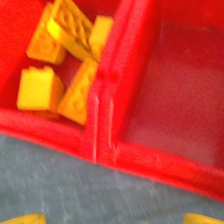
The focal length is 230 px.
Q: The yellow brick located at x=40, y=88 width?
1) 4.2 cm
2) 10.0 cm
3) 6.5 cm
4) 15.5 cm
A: 1
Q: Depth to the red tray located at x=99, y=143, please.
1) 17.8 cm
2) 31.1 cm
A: 1
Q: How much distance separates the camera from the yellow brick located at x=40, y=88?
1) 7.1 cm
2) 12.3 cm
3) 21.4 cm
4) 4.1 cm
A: 3
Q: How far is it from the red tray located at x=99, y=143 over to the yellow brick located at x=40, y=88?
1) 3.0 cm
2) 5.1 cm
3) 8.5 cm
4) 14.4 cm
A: 3
